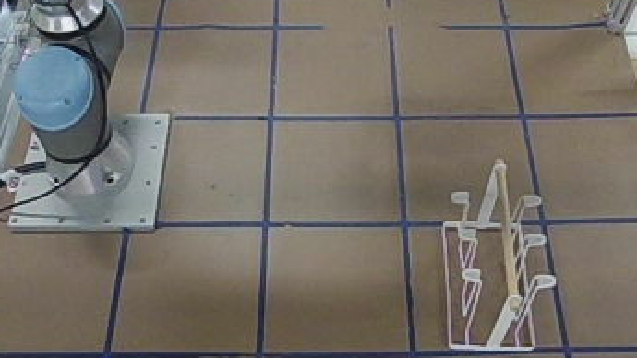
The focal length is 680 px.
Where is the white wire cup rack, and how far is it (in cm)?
(492, 286), 111.5 cm
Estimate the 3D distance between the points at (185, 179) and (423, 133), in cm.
44.8
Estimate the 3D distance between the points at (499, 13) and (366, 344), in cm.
80.7
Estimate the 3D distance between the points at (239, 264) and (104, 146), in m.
0.295
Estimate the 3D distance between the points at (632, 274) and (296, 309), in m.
0.557
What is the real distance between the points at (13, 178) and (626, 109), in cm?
114.4
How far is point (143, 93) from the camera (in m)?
1.335
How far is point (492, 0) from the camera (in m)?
1.455
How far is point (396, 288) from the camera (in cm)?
111.6
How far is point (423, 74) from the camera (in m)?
1.351
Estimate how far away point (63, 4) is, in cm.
103.3
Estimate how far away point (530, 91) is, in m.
1.329
